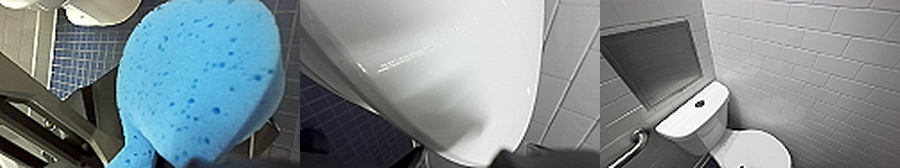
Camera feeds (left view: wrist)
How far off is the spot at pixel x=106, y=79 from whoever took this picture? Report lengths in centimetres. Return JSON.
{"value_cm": 55.1}
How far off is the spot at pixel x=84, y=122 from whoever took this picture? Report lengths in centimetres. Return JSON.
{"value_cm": 29.7}
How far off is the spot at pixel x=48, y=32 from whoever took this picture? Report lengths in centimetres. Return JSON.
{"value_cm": 96.2}
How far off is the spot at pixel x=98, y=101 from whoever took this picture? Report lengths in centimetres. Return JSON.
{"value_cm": 54.7}
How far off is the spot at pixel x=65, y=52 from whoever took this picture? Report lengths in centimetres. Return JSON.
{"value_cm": 93.4}
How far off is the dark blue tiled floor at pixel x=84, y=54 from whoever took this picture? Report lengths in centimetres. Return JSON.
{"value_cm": 86.2}
